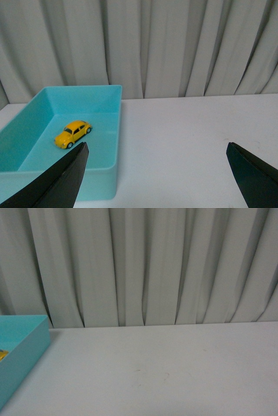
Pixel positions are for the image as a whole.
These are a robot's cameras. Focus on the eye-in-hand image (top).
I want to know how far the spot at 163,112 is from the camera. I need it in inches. 24.3 inches.
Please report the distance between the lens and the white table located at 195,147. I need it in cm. 45.0 centimeters.
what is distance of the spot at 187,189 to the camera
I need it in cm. 35.1 centimeters.
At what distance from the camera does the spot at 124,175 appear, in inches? 14.8 inches.
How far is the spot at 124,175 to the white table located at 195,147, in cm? 19.7 centimeters.
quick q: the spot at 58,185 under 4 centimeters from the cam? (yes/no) No.
